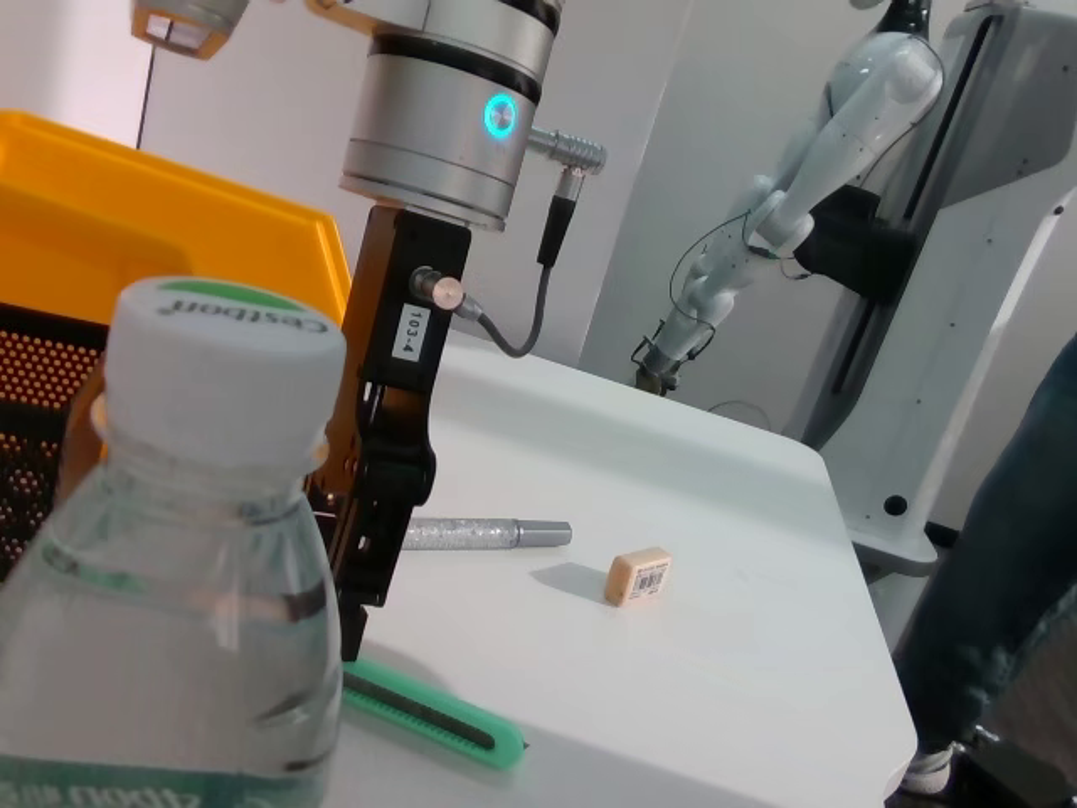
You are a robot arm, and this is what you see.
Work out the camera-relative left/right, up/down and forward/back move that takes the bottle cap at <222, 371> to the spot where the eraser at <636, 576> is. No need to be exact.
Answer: right 9 cm, down 8 cm and forward 34 cm
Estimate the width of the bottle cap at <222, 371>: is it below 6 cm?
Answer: yes
